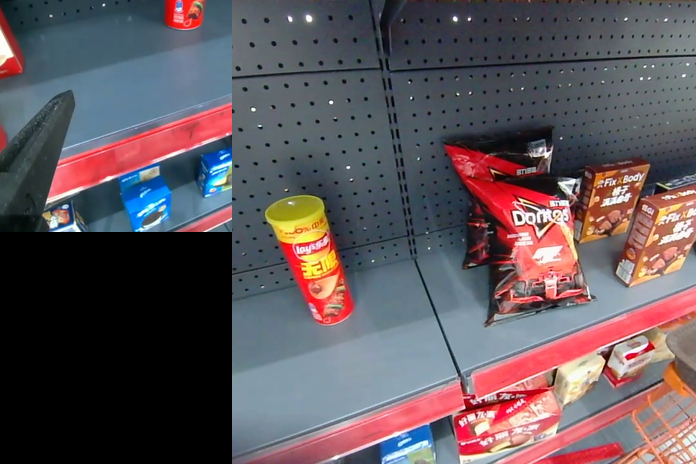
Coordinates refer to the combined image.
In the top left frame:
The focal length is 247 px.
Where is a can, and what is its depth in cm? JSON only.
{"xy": [184, 2], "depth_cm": 37.0}
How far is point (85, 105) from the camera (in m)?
0.29
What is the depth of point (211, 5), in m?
0.47
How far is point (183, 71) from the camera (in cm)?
32.9
